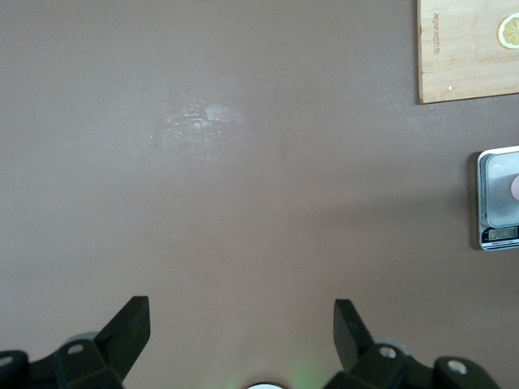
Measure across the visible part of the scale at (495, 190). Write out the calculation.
Real size: about 20.3 cm
Opposite edges: (497, 148), (497, 249)
Apparent size = 249 - 148 = 101 px
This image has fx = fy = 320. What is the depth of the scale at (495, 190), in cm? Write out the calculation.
Depth = focal length * real size / apparent size = 320 * 20.3 / 101 = 64.3 cm
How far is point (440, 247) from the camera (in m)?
0.650
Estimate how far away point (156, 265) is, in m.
0.668
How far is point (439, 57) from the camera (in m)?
0.575
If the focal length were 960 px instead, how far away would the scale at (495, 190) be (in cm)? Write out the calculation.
Depth = focal length * real size / apparent size = 960 * 20.3 / 101 = 193.0 cm
